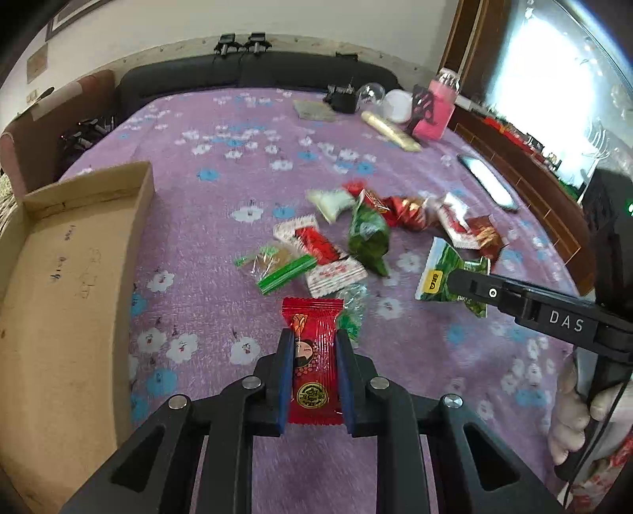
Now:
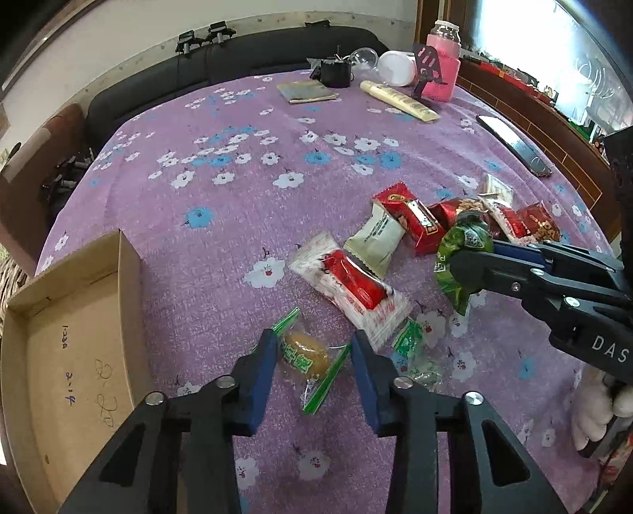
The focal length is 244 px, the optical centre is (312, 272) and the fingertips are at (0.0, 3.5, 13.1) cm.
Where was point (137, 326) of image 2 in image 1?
[139, 231]
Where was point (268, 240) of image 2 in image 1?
[256, 196]
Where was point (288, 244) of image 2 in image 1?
[269, 201]
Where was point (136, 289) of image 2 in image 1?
[146, 208]
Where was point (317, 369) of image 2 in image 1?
[279, 256]
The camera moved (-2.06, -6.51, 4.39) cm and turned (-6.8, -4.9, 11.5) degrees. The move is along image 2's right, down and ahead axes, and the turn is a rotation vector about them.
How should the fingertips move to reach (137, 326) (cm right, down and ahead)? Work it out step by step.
Same point in image 1: (139, 231)
Lens distortion: too large to triangulate
Depth: about 12.3 cm
Right of the camera: about -11.2 cm
Down from the camera: about 3.4 cm
Offset = (right, down, depth) - fingertips = (-11.2, 3.4, 12.3) - (0.0, 3.5, 13.1) = (-11.2, -0.1, -0.8) cm
If I closed now, would that point be between the fingertips? no
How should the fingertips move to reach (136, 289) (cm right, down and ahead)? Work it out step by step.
Same point in image 1: (146, 208)
Lens distortion: too large to triangulate
Depth: about 14.0 cm
Right of the camera: about -12.6 cm
Down from the camera: about 1.2 cm
Offset = (right, down, depth) - fingertips = (-12.6, 1.2, 14.0) - (0.0, 3.5, 13.1) = (-12.6, -2.3, 0.9) cm
If I closed now, would that point be between the fingertips? no
